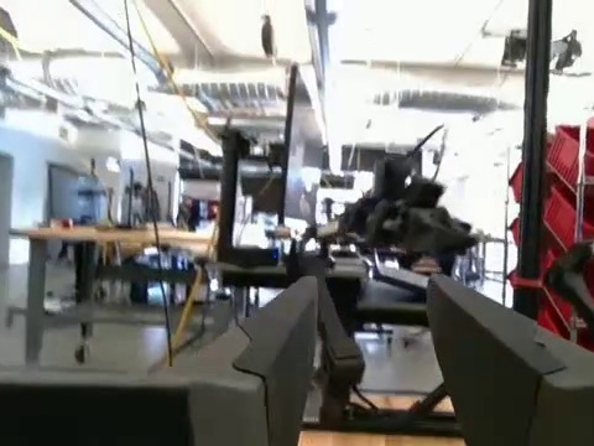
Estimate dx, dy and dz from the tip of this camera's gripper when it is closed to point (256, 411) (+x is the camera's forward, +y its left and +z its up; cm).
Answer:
(-5.5, 2.7, -0.4)

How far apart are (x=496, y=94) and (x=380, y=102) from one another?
1.43m

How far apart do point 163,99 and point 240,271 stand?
4633 millimetres

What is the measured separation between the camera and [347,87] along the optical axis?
497.2 cm

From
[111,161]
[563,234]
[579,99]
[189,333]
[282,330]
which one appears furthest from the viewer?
[111,161]

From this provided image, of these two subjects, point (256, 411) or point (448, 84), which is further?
point (448, 84)

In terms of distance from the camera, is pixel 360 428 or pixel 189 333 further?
pixel 189 333

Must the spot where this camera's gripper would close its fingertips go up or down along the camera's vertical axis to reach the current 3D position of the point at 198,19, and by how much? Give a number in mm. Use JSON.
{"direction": "up", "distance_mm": 2156}

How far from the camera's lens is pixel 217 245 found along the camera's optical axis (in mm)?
1196

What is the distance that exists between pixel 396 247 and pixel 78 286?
3574 mm

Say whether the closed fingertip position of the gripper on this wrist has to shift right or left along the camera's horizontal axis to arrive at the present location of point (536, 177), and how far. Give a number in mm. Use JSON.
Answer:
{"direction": "right", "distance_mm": 443}

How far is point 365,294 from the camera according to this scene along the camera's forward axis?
1.13 metres

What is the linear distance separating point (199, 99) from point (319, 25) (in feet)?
6.31

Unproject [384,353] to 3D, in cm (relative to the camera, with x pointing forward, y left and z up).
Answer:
(343.9, -76.6, -114.5)

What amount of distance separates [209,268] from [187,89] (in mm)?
4303

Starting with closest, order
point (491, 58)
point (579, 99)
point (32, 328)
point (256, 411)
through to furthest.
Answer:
1. point (256, 411)
2. point (32, 328)
3. point (579, 99)
4. point (491, 58)

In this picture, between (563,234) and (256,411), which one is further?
(563,234)

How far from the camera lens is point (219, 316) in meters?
2.54

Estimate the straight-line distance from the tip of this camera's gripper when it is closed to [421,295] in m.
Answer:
1.07

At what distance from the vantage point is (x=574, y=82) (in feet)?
13.74

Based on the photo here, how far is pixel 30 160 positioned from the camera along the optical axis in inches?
202.20

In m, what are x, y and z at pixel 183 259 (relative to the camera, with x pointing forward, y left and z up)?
(3.466, 0.938, -0.307)

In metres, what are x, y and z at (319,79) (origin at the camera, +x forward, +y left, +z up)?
(4.457, -0.261, 1.585)

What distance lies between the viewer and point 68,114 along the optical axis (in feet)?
17.11

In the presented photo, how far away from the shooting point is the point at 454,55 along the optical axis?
462.0cm

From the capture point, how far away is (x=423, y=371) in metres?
3.04

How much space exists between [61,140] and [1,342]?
9.166 feet
